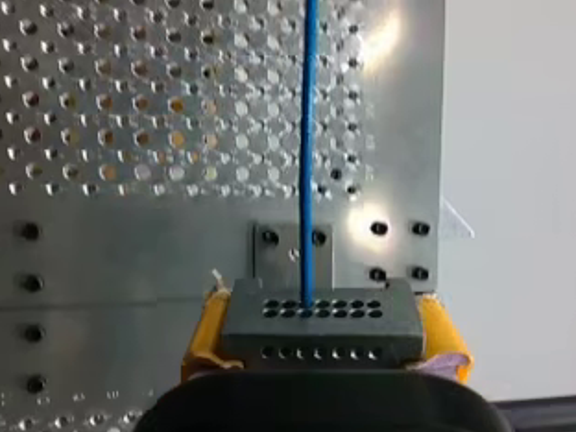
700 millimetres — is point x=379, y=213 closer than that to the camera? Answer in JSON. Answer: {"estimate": true}
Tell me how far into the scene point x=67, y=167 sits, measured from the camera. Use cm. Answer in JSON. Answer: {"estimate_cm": 33.4}
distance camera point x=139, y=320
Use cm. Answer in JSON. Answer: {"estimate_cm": 34.4}
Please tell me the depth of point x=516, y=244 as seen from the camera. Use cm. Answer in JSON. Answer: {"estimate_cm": 40.6}
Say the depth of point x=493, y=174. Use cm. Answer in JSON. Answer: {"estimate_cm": 39.8}
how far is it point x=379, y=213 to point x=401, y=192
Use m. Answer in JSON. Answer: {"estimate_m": 0.020}
